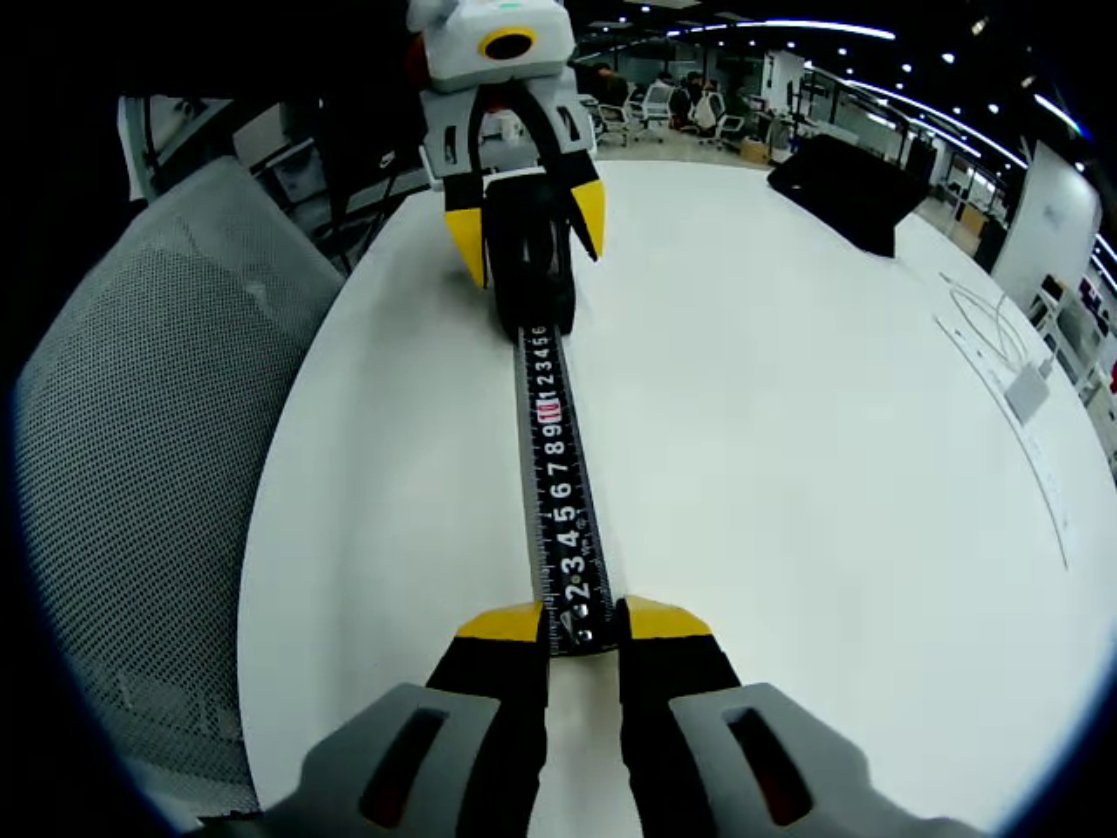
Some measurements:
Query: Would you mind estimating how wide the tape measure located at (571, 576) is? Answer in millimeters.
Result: Roughly 25 millimeters
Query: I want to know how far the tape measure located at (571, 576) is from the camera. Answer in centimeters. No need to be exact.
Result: Roughly 12 centimeters
